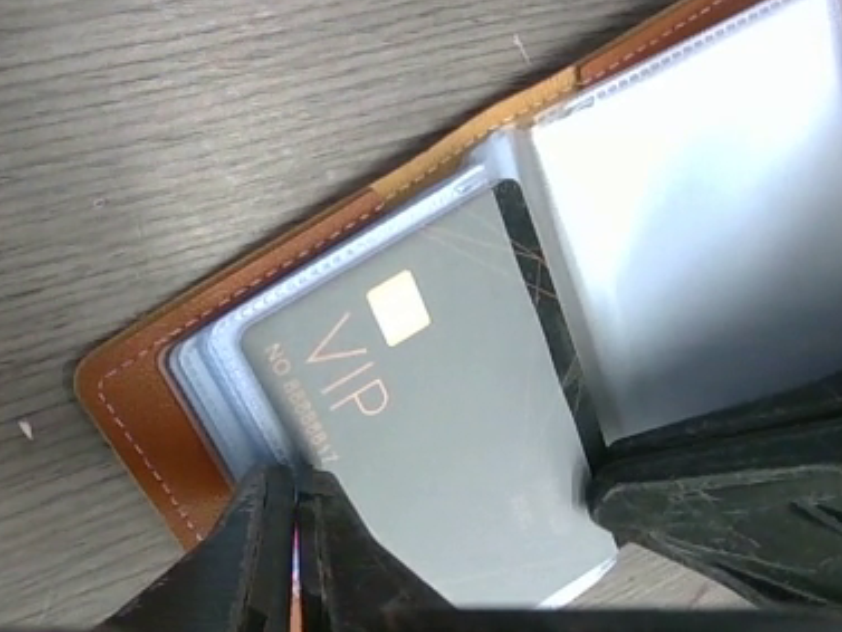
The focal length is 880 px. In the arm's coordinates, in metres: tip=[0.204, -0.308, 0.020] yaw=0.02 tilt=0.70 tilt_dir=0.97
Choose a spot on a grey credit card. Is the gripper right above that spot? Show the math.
Grey credit card: at (432, 398)
Spot straight below the gripper: (269, 467)
Gap right in the image ≈ 0.026 m
Gap up in the image ≈ 0.012 m
Image right, in the arm's axes = (cos(yaw), sin(yaw)) = (cos(0.02), sin(0.02)) = (1.000, 0.020)
Image up, in the arm's axes = (-sin(yaw), cos(yaw)) = (-0.020, 1.000)
Move = gap right * image right + gap up * image up = 0.026 * (1.000, 0.020) + 0.012 * (-0.020, 1.000) = (0.026, 0.013) m
Goal = tip + move = (0.204, -0.308) + (0.026, 0.013) = (0.230, -0.295) m
Distance to move = sqrt(0.026^2 + 0.013^2) = 0.029 m
Lined up (within 0.02 m)? 0.029 >= 0.02, so no
